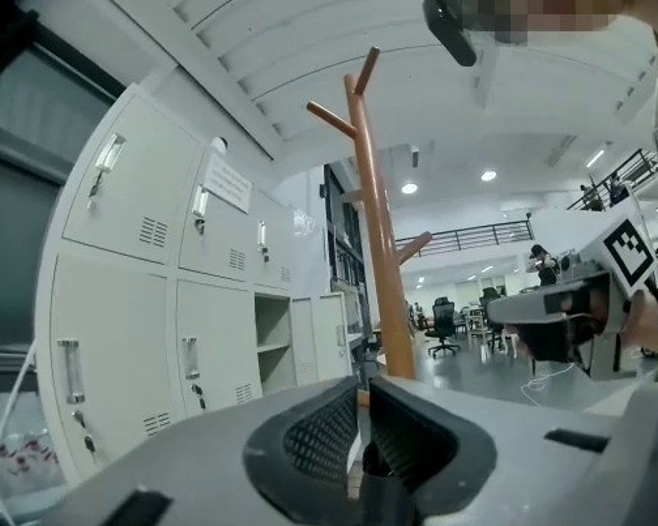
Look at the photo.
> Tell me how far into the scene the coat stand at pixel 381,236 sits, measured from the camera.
0.7 ft
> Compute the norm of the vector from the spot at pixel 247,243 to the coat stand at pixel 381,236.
2.1 ft
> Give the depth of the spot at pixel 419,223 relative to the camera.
20.5 ft
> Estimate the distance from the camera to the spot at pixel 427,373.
7.6 ft
